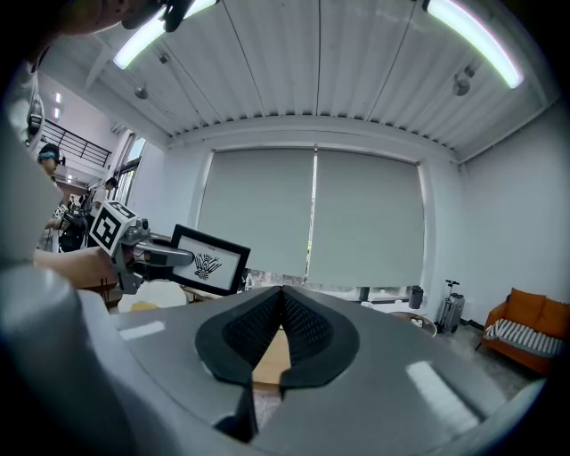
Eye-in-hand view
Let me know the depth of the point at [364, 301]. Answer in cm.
149.2
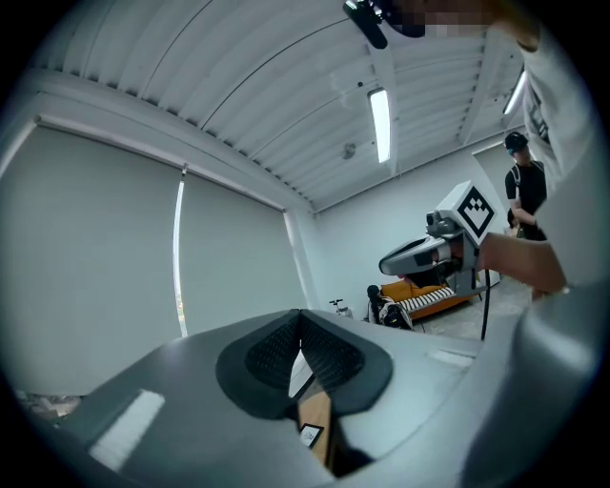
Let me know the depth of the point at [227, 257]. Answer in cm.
132.3
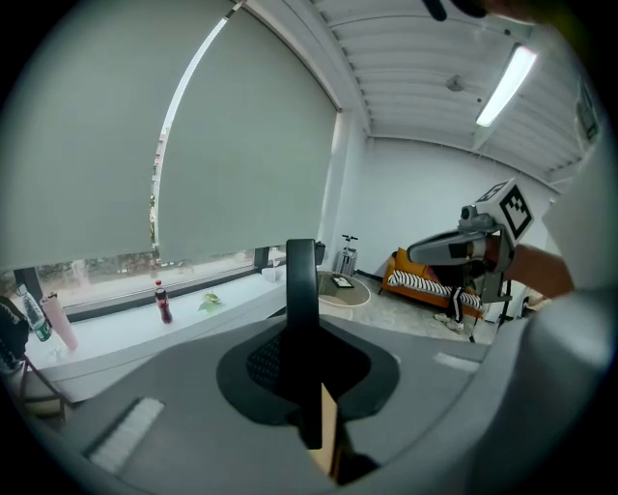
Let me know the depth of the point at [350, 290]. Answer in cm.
118.8
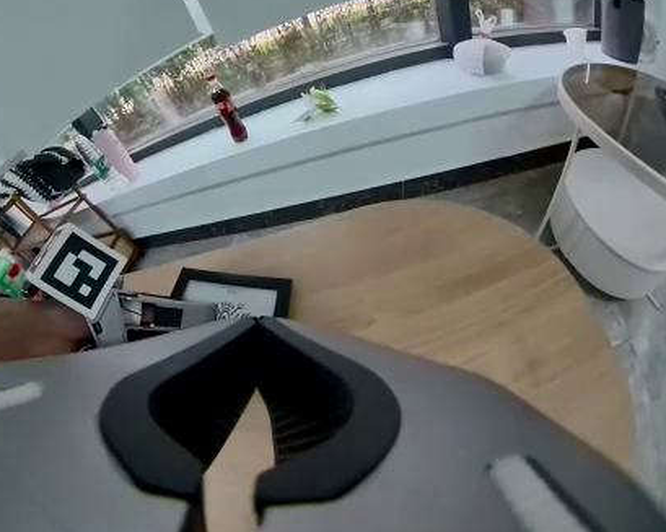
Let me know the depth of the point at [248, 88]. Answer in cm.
81.6
